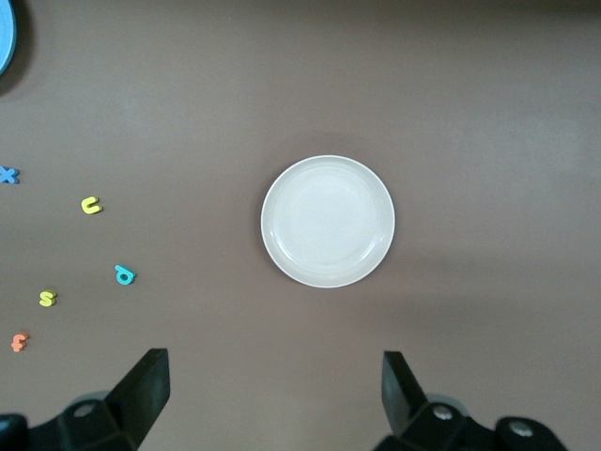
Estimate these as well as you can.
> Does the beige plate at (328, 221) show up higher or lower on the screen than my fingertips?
higher
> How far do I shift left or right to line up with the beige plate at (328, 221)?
5.3 cm to the right
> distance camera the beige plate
approx. 55.6 cm
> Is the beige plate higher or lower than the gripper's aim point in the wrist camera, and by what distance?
2.3 cm up
